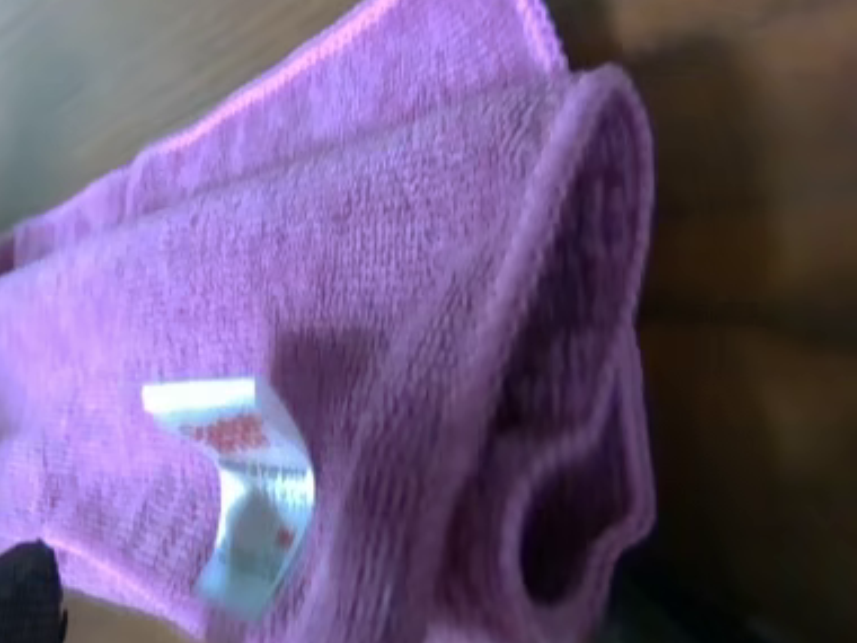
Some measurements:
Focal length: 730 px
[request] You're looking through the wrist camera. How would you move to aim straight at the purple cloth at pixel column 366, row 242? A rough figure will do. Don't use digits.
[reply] one centimetre right / four centimetres up
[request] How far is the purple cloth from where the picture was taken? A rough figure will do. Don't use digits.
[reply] eleven centimetres
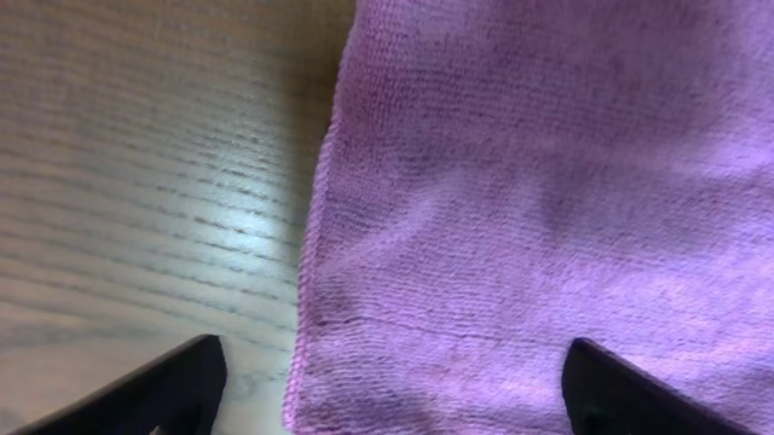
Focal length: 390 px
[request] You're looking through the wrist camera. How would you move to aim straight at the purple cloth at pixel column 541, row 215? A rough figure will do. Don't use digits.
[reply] five centimetres right / two centimetres up
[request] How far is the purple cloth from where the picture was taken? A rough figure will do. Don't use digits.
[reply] twelve centimetres
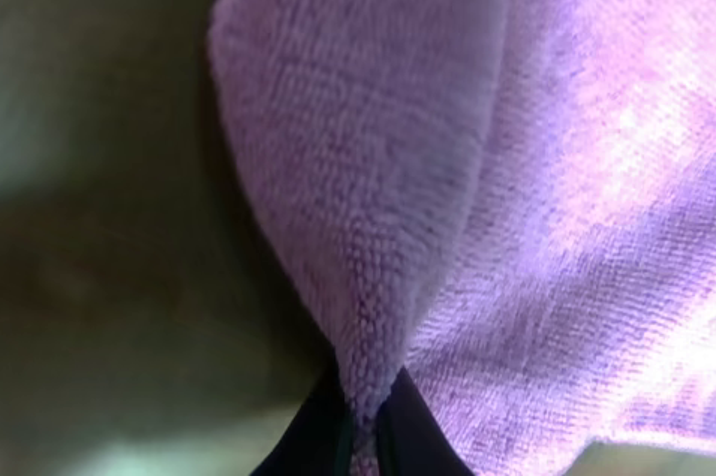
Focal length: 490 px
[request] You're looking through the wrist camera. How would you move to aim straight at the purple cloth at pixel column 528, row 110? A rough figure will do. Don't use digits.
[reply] four centimetres right / four centimetres up
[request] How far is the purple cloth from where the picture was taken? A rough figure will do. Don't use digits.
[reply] eleven centimetres
